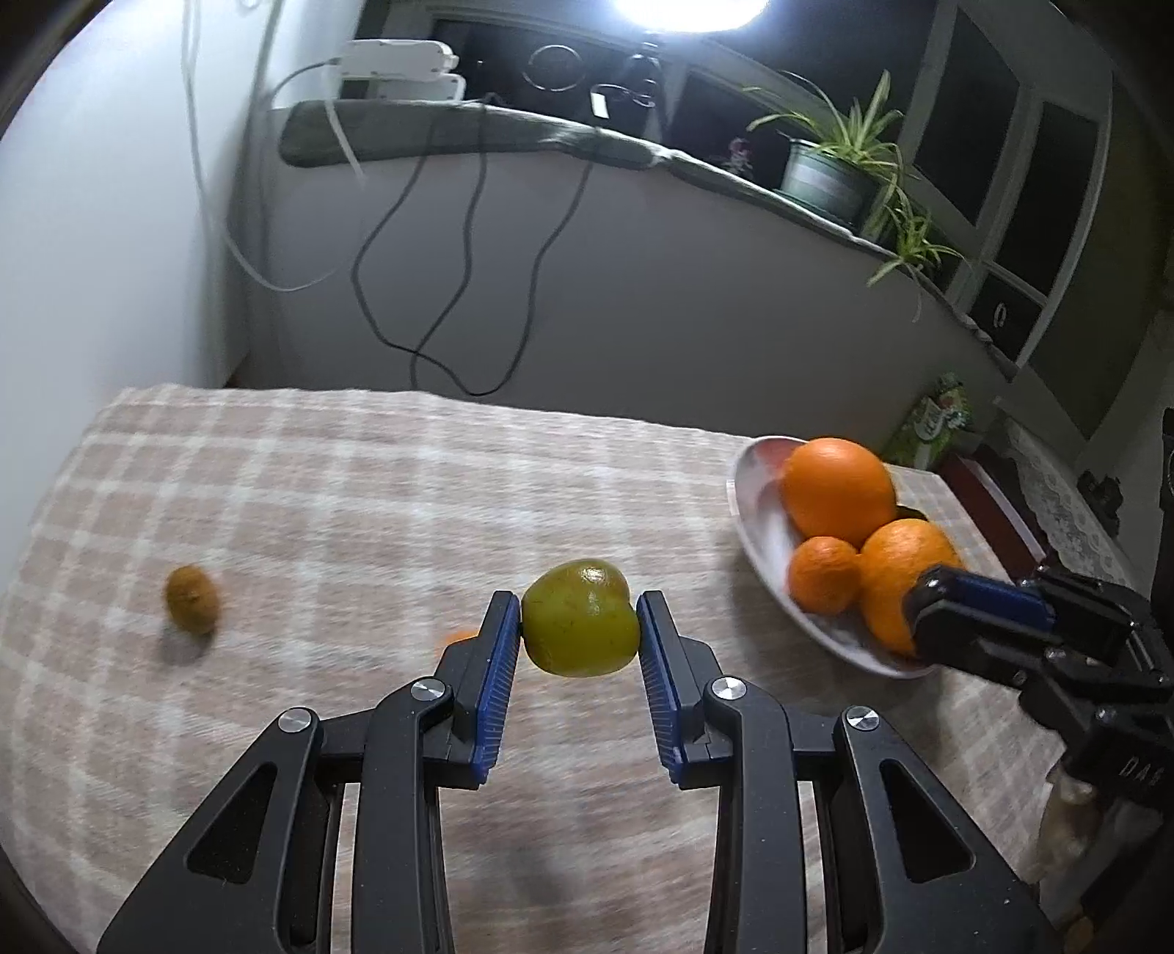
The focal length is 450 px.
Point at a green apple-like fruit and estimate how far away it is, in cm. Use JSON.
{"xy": [582, 621], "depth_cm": 10.6}
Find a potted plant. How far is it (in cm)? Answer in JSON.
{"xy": [830, 169], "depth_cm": 46.6}
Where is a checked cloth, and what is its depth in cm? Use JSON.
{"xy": [353, 500], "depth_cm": 19.8}
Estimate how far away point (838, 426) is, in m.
0.768
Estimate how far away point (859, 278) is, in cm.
54.2
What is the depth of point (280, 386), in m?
0.501
